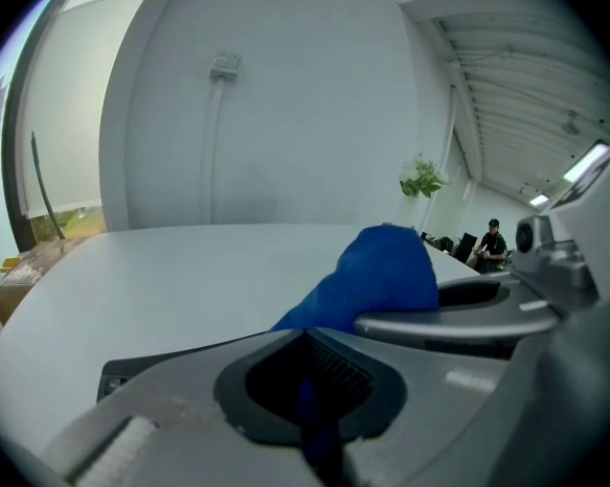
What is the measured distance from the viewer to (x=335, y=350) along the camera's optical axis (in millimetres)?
70

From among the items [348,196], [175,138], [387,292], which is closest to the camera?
[387,292]

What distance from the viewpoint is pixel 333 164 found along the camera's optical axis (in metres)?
0.66

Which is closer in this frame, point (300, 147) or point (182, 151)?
point (182, 151)

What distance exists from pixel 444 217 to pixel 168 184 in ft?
11.98

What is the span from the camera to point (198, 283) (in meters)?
0.20

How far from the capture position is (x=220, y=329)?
0.15 meters

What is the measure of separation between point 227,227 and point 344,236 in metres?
0.34

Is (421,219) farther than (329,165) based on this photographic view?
Yes

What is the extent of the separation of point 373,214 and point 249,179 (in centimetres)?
75.8

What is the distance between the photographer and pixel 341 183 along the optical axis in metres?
0.73

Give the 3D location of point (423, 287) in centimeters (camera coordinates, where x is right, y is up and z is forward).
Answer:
(6.4, -2.4, 7.3)

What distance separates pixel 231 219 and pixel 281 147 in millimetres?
322

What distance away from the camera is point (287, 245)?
1.184ft

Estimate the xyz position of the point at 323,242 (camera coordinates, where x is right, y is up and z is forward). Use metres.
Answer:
(0.050, 0.001, 0.413)

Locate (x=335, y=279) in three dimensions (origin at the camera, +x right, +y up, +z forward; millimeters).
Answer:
(20, -23, 100)

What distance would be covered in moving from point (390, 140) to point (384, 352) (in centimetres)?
106.9

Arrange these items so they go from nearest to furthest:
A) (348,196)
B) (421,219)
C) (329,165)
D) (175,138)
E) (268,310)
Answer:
(268,310) → (175,138) → (329,165) → (348,196) → (421,219)

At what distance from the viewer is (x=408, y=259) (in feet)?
0.27

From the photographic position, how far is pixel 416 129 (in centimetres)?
85.1

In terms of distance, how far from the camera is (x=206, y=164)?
0.42 metres

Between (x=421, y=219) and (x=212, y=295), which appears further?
(x=421, y=219)

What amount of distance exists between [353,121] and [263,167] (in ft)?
1.56
